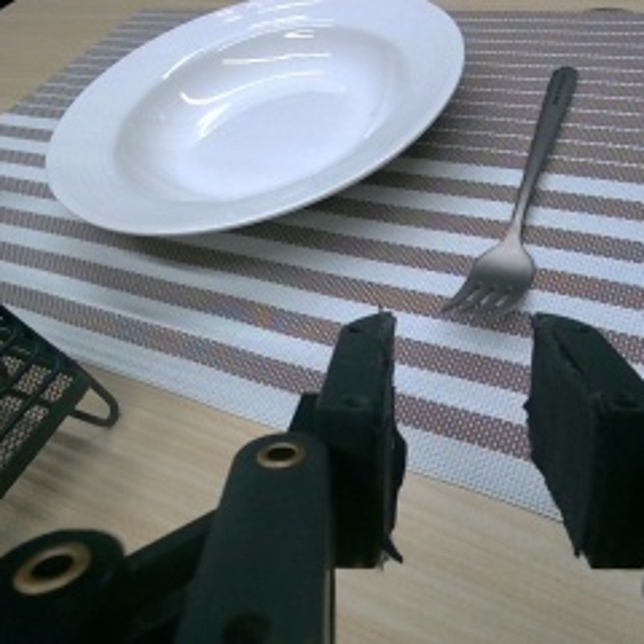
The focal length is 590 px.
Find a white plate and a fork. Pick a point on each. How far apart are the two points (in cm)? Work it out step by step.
White plate: at (261, 105), depth: about 33.0 cm
Fork: at (503, 275), depth: about 22.6 cm
Offset in the image plane: about 15.9 cm
Depth offset = 33.0 - 22.6 = 10.4 cm
Distance = sqrt(offset in the image plane^2 + depth offset^2) = sqrt(15.9^2 + 10.4^2) = 19.0 cm
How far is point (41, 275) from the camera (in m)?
0.280
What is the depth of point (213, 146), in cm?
31.4
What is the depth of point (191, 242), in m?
0.276
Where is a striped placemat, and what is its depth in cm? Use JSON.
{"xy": [210, 315], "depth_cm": 24.4}
